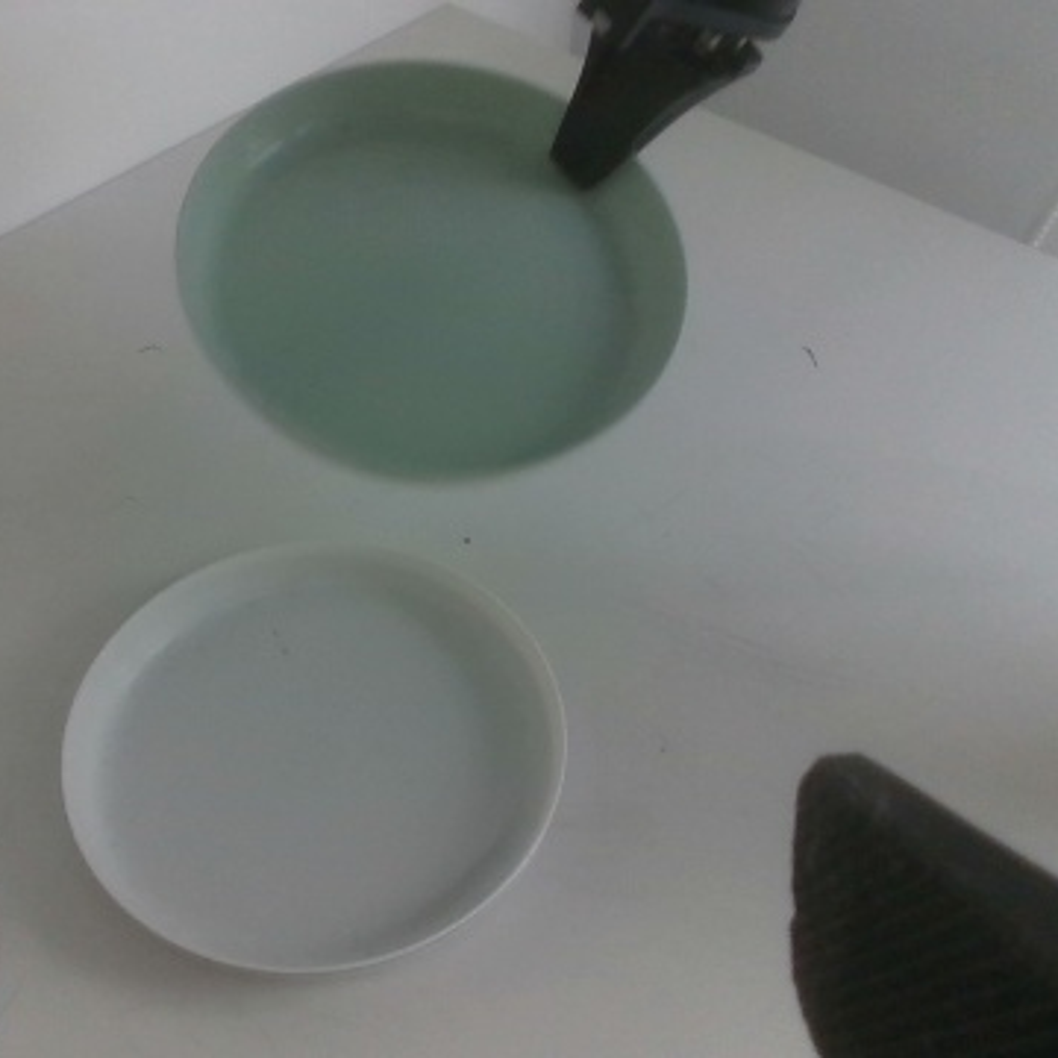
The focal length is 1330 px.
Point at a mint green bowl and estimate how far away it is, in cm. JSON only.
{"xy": [430, 298], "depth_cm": 47.1}
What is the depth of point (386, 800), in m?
0.503
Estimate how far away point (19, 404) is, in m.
0.669
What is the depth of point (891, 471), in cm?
62.9
